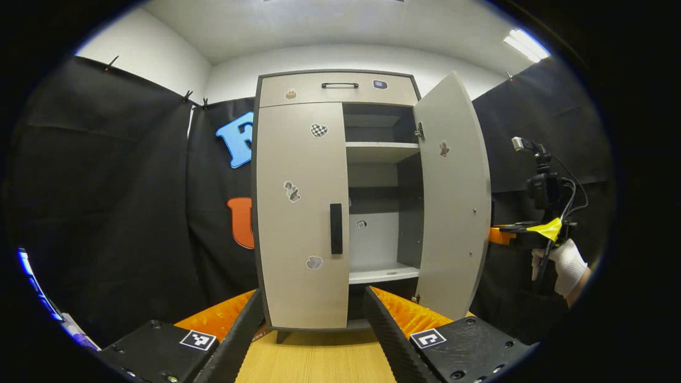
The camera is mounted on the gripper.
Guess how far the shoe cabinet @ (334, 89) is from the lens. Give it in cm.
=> ~54.7 cm
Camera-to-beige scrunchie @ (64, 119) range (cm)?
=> not in the image
